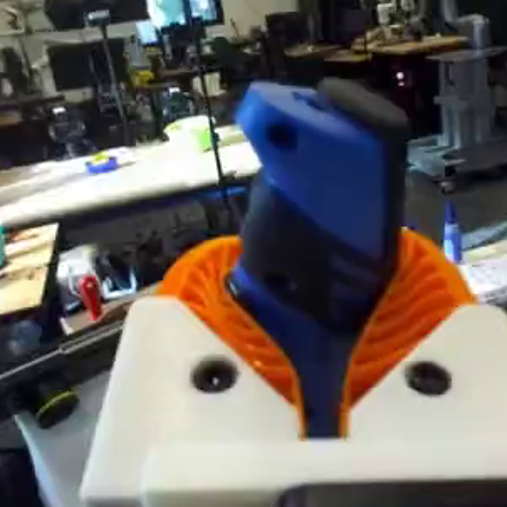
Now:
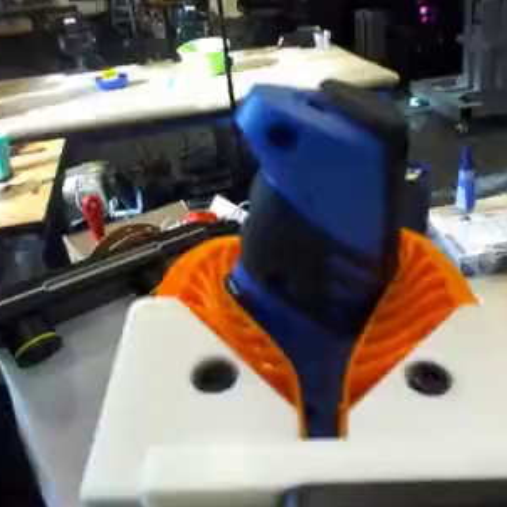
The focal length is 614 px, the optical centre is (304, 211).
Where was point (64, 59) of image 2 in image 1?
[53, 148]
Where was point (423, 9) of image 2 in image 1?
[400, 74]
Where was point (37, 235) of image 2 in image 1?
[33, 322]
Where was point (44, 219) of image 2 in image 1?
[41, 302]
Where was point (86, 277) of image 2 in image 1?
[94, 341]
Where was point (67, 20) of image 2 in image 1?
[56, 110]
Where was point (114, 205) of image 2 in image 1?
[108, 286]
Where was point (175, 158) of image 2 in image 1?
[166, 236]
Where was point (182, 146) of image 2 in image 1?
[173, 224]
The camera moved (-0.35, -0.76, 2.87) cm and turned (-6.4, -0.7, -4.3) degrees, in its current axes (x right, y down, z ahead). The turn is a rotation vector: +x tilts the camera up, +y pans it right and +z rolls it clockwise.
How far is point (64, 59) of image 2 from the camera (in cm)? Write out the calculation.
Same point in image 1: (53, 148)
Lens distortion: small
Corrected for the turn = (53, 148) rotated by (6.4, 0.7, 4.3) degrees = (65, 59)
Parallax in x = 65 - 64 = 1 px, too small to triangulate
Estimated depth ~ 284.3 cm
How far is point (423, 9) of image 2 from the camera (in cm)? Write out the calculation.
Same point in image 1: (400, 74)
Lens distortion: small
Corrected for the turn = (400, 74) rotated by (6.4, 0.7, 4.3) degrees = (424, 8)
Parallax in x = 424 - 423 = 1 px, too small to triangulate
Estimated depth ~ 523.5 cm
